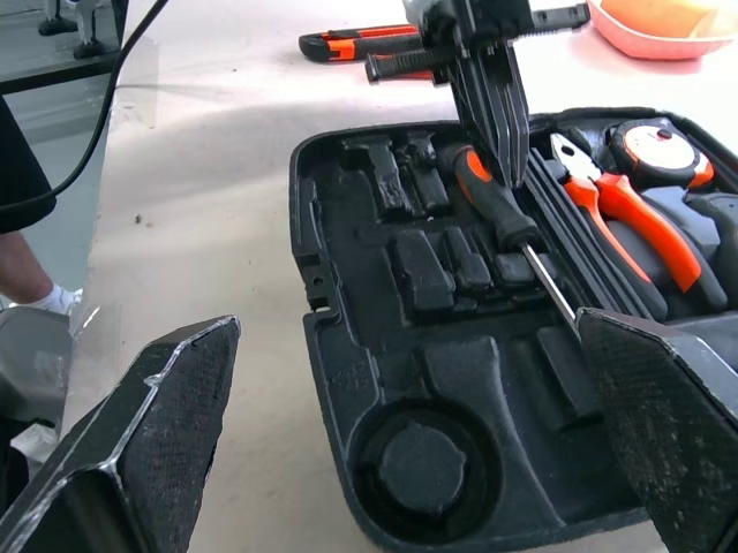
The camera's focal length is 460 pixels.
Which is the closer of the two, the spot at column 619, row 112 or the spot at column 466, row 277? Pretty sure it's the spot at column 466, row 277.
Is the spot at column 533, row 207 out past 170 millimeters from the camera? Yes
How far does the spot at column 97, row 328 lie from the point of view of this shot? 228 millimeters from the camera.
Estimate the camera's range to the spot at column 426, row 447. Somewhere near 176 millimeters.
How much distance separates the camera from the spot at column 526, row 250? Somewhere near 233 millimeters.
